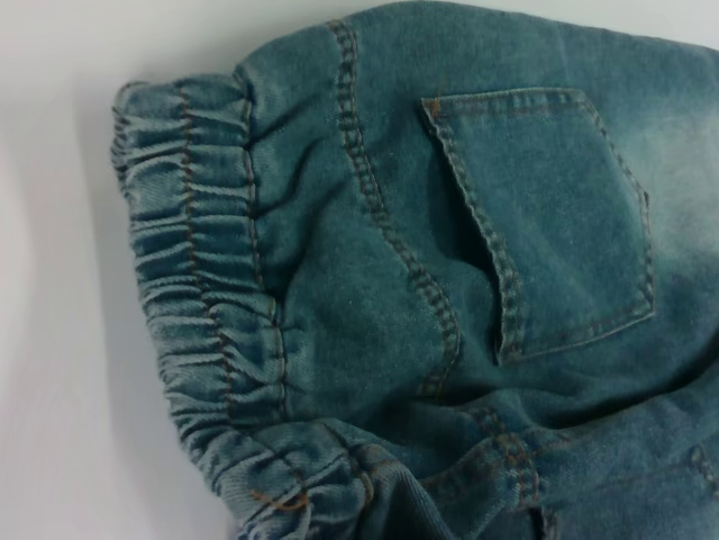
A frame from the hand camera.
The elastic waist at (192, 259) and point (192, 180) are 0.024m apart.
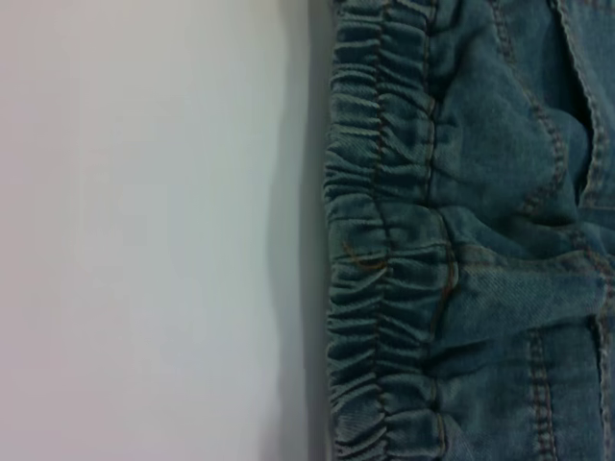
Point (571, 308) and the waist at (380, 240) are 0.079m apart.
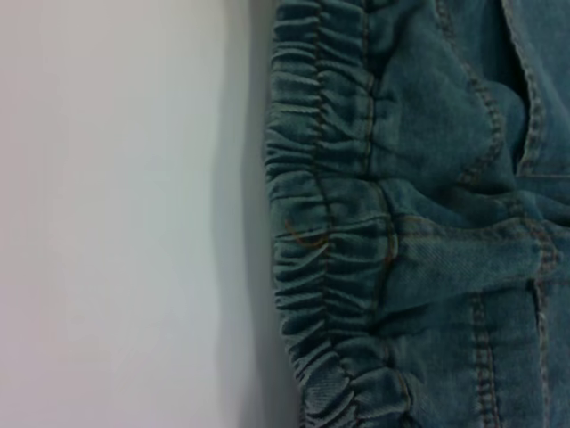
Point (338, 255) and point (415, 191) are 0.048m apart.
